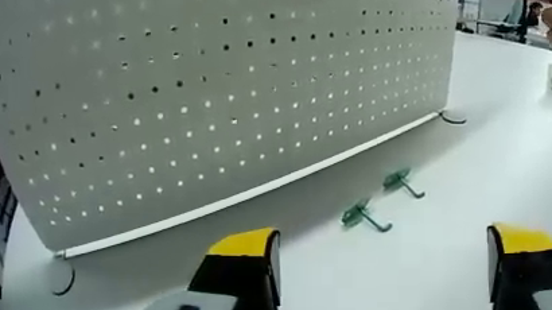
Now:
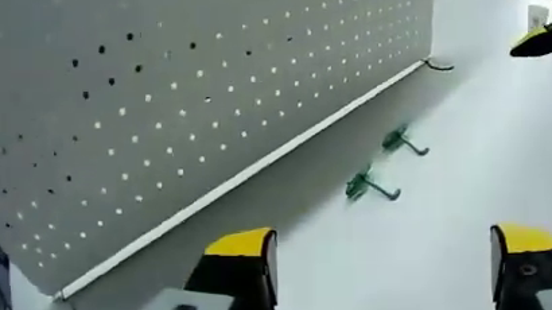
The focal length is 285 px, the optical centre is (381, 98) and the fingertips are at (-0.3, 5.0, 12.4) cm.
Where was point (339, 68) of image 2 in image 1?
[355, 111]
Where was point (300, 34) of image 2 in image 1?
[323, 76]
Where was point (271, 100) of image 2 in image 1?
[290, 131]
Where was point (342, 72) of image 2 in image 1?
[358, 115]
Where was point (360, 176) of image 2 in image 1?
[358, 208]
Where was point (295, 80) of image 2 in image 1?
[313, 116]
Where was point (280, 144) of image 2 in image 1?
[292, 171]
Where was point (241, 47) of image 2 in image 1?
[269, 82]
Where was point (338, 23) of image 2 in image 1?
[358, 71]
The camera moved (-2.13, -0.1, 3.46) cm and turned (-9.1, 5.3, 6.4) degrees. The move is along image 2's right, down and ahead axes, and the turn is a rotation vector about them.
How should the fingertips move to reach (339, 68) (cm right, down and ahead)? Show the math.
In image 1: (355, 111)
Lens distortion: small
With the camera's turn undone = (355, 111) rotated by (9.1, -5.3, -6.4) degrees = (327, 70)
Parallax in x = 327 - 339 = -12 px
Pixels from centre = 327 - 381 = -54 px
Depth = (focal length * move right - pixels from centre * move ahead) / parallax = (285 * (-2.13) - (-54) * 3.46) / (-12) = (-607.05 - (-186.84)) / (-12) = -420.21 / (-12) = 35.0 cm
Right of the camera = (x - centre x) * depth / focal length = (339 - 381) * 35.0 / 285 = -5.2 cm
Down from the camera = (y - centre y) * depth / focal length = (68 - 98) * 35.0 / 285 = -3.7 cm
Offset = (right, down, depth) - fingertips = (-5.2, -3.7, 35.0) - (-0.3, 5.0, 12.4) = (-4.9, -8.7, 22.6) cm
Between the fingers? no
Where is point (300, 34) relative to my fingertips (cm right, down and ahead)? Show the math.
In image 1: (323, 76)
Lens distortion: too large to triangulate
Estimated depth ~ 28.9 cm
Right of the camera ~ -8.6 cm
Down from the camera ~ -6.8 cm
Offset = (right, down, depth) - fingertips = (-8.6, -6.8, 28.9) - (-0.3, 5.0, 12.4) = (-8.3, -11.8, 16.5) cm
Between the fingers? no
